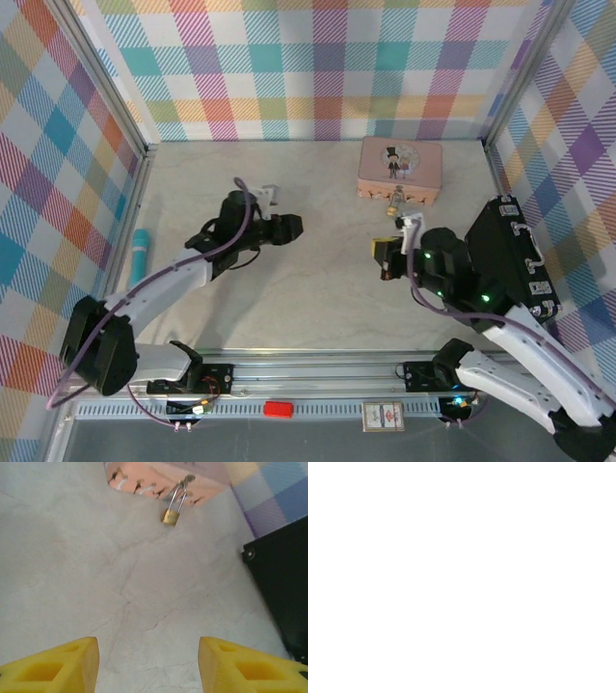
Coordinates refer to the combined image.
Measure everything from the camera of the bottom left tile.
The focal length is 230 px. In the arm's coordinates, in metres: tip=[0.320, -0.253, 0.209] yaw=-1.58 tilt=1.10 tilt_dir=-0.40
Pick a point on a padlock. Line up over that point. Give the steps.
Padlock: at (169, 516)
Going straight down, the gripper lands at: (35, 675)
Gap right in the image: about 0.166 m
Gap up in the image: about 0.266 m
Image right, in the arm's axes = (cos(yaw), sin(yaw)) = (cos(-1.58), sin(-1.58)) = (-0.009, -1.000)
Image up, in the arm's axes = (-sin(yaw), cos(yaw)) = (1.000, -0.009)
Move = gap right * image right + gap up * image up = 0.166 * (-0.009, -1.000) + 0.266 * (1.000, -0.009) = (0.265, -0.168) m
Target = tip + move = (0.320, -0.253) + (0.265, -0.168) = (0.585, -0.421) m
Distance to move = sqrt(0.265^2 + (-0.168)^2) = 0.314 m
Lined up already (within 0.02 m)? 0.314 >= 0.02, so no
